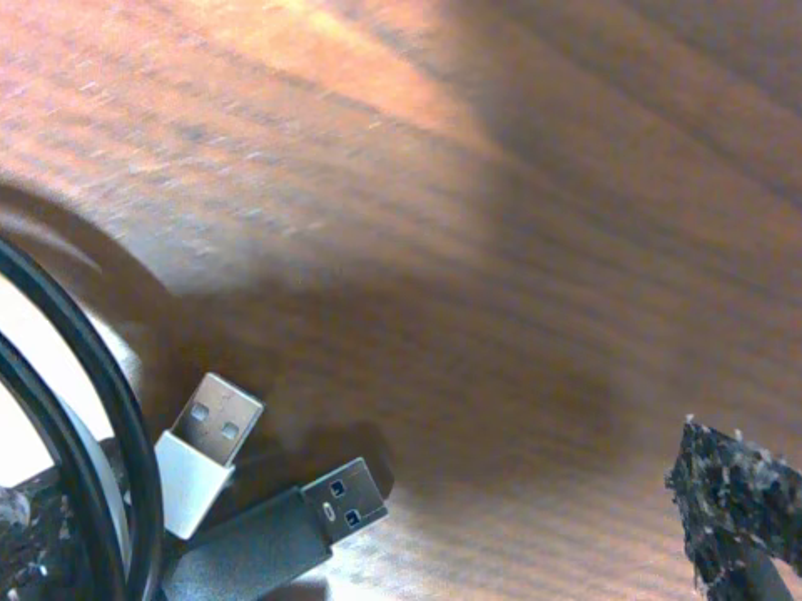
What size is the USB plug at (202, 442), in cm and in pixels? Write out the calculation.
Physical size ~ 2.4 cm
Endpoints: (163, 509), (236, 387)
Apparent size = sqrt((236 - 163)**2 + (509 - 387)**2) = 142 px
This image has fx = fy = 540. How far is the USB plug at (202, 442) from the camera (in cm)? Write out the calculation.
Depth = focal length * physical size / apparent size = 540 * 2.4 / 142 = 9.1 cm
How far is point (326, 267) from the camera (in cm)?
9.7
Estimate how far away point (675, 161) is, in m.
0.101
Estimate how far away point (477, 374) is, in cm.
10.1
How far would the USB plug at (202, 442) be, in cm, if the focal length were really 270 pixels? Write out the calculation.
Depth = focal length * physical size / apparent size = 270 * 2.4 / 142 = 4.6 cm
